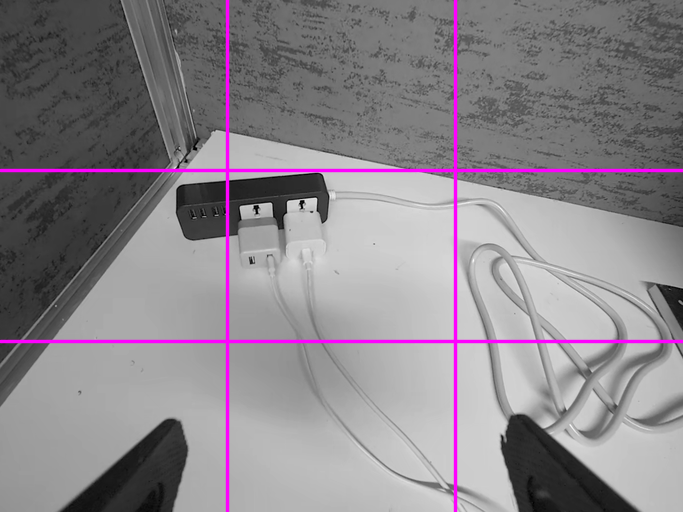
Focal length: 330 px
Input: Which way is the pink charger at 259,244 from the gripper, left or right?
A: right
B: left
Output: B
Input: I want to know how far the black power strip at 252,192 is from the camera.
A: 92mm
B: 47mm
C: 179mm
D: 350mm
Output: D
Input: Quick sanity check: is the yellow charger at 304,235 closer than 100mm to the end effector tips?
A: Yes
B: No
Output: B
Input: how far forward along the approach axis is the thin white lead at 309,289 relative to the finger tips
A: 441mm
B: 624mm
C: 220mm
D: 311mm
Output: C
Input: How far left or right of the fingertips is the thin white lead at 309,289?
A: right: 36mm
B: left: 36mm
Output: B
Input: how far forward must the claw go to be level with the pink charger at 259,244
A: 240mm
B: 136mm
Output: A
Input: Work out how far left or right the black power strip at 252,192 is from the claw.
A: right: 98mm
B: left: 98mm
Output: B
